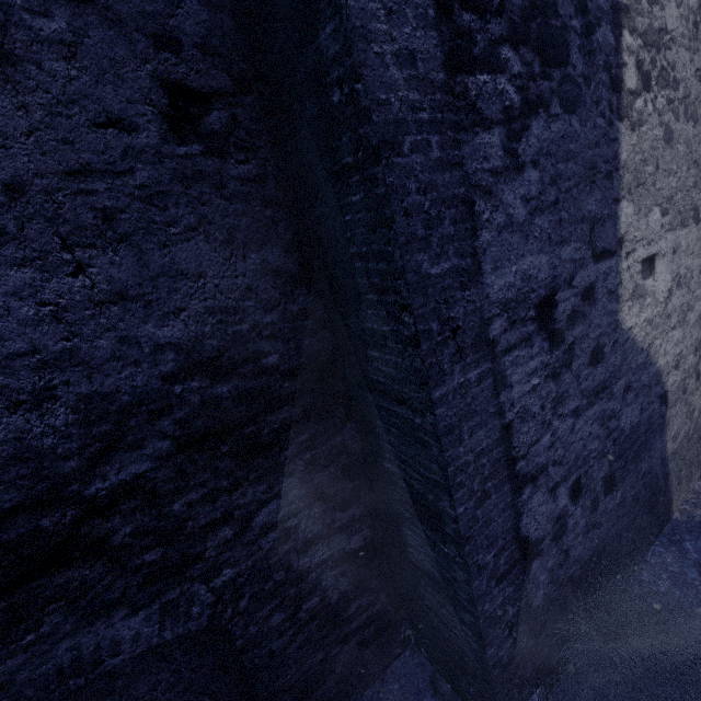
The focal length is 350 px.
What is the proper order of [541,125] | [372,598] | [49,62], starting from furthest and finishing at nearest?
[372,598] → [541,125] → [49,62]

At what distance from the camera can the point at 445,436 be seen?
5.33 ft

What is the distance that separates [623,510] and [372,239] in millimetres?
2902

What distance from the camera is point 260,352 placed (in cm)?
191

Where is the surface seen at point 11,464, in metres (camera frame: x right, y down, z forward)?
(-1.34, 0.45, 1.38)

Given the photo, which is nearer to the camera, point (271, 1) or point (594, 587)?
point (271, 1)

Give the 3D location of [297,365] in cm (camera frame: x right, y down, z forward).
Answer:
(-31, 9, 204)

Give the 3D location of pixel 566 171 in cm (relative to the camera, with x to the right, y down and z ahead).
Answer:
(124, -102, 200)

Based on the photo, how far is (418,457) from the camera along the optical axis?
1.80 m

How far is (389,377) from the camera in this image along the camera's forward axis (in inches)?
70.1

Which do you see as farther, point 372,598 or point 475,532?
point 372,598

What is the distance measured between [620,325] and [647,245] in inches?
27.6

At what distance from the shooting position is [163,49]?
1.56m

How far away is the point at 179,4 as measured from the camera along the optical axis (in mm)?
1575

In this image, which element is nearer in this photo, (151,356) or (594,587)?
(151,356)

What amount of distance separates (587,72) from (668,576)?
145 inches

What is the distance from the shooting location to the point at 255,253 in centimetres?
185

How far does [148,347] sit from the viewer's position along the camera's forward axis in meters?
1.61

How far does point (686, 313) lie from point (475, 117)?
9.71 feet

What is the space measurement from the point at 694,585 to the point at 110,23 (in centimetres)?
496

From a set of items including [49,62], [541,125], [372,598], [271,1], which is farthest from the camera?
[372,598]

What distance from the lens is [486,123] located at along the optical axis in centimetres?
163

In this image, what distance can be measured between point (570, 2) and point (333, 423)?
8.89ft
